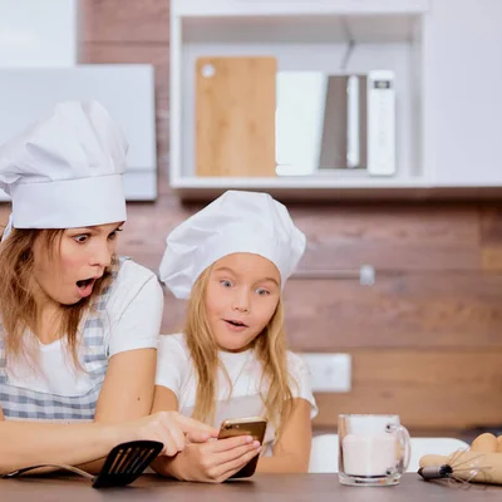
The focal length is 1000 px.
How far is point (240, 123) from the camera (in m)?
2.699
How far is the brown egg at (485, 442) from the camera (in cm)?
127.9
